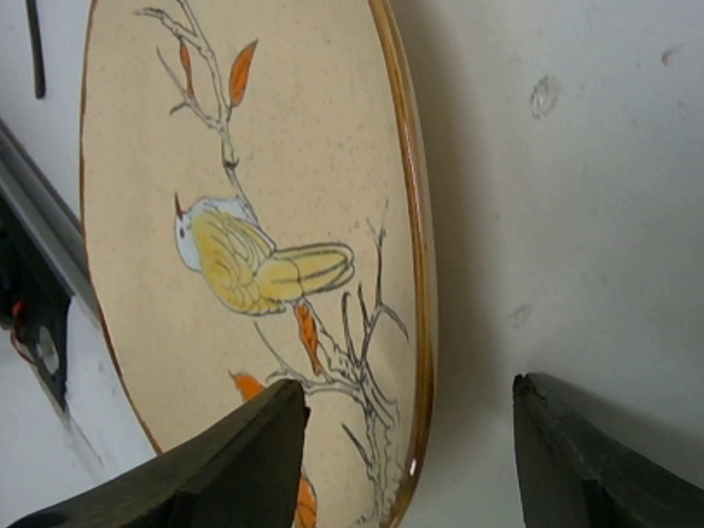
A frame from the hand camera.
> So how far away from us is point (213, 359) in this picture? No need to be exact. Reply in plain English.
Along the camera's viewing axis, point (213, 359) is 24 cm out.
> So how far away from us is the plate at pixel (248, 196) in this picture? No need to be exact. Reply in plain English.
Along the camera's viewing axis, the plate at pixel (248, 196) is 21 cm out.
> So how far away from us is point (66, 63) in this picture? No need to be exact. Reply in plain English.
Along the camera's viewing axis, point (66, 63) is 36 cm out.
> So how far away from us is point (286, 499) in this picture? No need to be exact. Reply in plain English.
Along the camera's viewing axis, point (286, 499) is 13 cm out.
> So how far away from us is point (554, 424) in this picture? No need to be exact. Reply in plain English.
Along the camera's viewing axis, point (554, 424) is 11 cm out.
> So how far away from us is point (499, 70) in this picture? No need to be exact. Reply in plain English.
Along the camera's viewing axis, point (499, 70) is 14 cm out.
